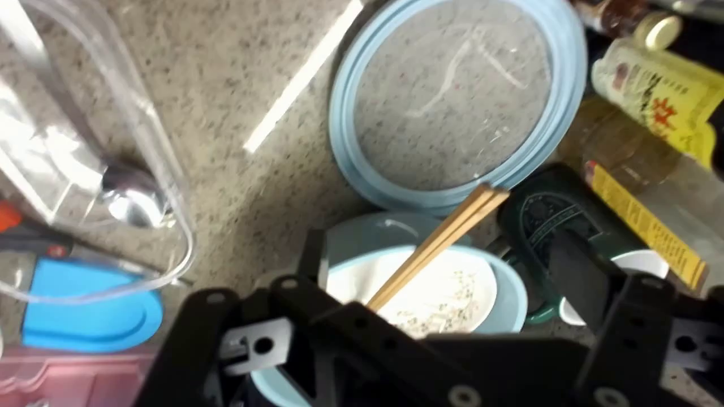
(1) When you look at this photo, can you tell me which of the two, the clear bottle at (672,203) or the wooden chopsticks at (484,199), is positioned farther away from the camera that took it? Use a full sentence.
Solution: For the clear bottle at (672,203) versus the wooden chopsticks at (484,199), the deeper object is the clear bottle.
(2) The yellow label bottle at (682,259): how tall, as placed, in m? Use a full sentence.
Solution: As it sits, the yellow label bottle at (682,259) is 0.151 metres tall.
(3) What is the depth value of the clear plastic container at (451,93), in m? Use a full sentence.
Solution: The clear plastic container at (451,93) appears at a camera distance of 0.303 metres.
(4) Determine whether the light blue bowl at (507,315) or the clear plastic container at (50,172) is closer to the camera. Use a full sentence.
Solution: Of the light blue bowl at (507,315) and the clear plastic container at (50,172), nearest the camera position is the clear plastic container.
